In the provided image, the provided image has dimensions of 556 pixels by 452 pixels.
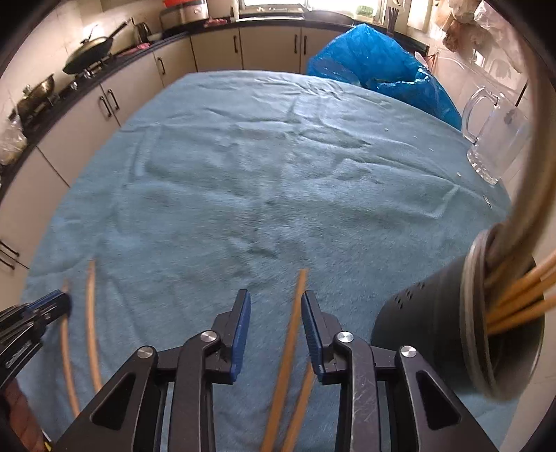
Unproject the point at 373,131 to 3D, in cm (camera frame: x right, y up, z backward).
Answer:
(13.0, 14.2, -23.0)

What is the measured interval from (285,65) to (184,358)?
1425 mm

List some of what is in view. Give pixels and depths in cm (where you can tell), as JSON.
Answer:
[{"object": "dark perforated holder", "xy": [434, 330], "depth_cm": 6.4}, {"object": "chopstick", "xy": [295, 313], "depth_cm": 13.7}, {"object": "clear glass mug", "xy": [493, 139]}, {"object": "blue plastic bag", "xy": [379, 66]}]

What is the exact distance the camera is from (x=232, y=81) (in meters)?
0.305

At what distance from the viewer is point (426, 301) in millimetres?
79

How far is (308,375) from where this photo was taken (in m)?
0.118

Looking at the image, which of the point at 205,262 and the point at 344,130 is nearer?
the point at 205,262

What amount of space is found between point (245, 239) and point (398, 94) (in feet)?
1.447

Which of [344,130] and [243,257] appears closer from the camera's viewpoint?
[243,257]

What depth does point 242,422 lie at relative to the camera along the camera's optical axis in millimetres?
102

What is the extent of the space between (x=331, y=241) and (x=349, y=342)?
0.096 m

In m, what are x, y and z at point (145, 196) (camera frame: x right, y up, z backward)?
(-0.129, 0.045, -0.184)

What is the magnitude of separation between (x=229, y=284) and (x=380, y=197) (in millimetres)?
154

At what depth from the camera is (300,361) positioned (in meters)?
0.123

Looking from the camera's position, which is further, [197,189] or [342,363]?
[197,189]

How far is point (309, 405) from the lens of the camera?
108mm

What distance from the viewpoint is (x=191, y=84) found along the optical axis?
0.312m

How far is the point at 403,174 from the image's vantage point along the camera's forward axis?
0.642ft
